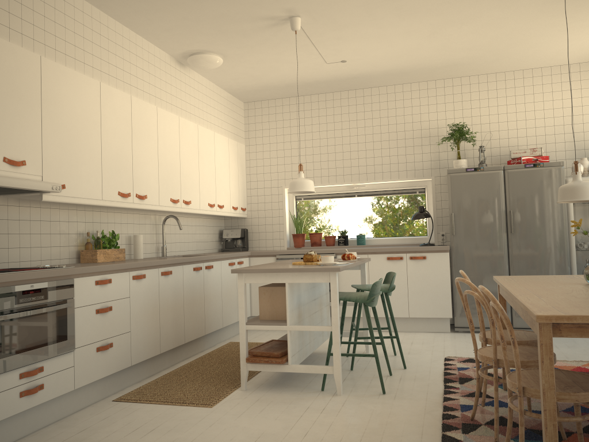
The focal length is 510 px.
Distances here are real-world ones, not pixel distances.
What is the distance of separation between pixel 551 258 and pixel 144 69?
4369 millimetres

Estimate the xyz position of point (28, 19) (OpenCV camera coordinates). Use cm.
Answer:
(-171, -127, 328)

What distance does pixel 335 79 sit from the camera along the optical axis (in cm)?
594

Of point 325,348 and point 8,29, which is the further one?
point 325,348

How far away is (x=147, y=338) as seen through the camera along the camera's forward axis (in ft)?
13.1

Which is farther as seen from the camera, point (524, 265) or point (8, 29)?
point (524, 265)

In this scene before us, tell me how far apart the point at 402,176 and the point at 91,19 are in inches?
149

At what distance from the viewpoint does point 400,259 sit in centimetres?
559

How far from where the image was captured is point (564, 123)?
5670 mm

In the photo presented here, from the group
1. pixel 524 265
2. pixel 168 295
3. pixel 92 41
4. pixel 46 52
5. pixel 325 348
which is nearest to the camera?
pixel 46 52

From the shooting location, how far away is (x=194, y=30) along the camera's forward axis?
14.5 feet

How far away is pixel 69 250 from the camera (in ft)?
13.1

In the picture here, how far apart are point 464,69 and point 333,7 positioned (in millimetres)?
2323

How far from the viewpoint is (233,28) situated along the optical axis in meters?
4.41

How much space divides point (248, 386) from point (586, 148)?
448 centimetres

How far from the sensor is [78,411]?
130 inches

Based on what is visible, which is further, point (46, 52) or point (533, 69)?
point (533, 69)

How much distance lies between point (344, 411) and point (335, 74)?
3834 millimetres

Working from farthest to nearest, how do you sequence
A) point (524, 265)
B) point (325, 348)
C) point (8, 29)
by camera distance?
1. point (524, 265)
2. point (325, 348)
3. point (8, 29)

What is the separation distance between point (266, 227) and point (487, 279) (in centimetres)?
277

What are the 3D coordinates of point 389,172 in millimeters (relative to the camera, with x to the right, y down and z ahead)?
(1151, -546, 6207)

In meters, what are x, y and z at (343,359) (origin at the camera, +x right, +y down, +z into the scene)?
(0.42, 1.24, 4.44)

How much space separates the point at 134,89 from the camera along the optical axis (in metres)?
4.38
